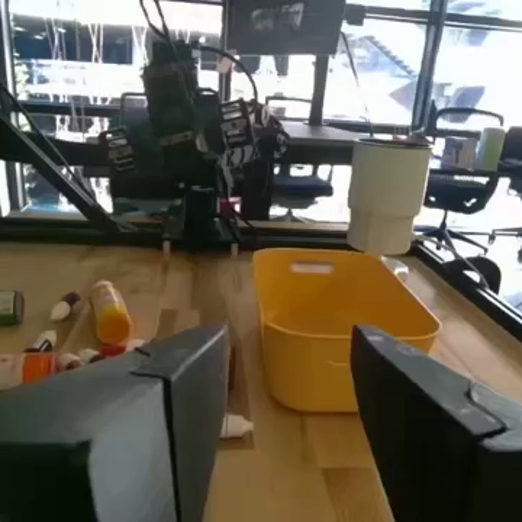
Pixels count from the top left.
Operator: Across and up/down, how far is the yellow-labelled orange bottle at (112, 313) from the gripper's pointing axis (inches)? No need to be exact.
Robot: 6 left / 6 down
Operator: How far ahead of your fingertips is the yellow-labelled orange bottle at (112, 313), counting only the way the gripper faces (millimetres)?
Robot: 313
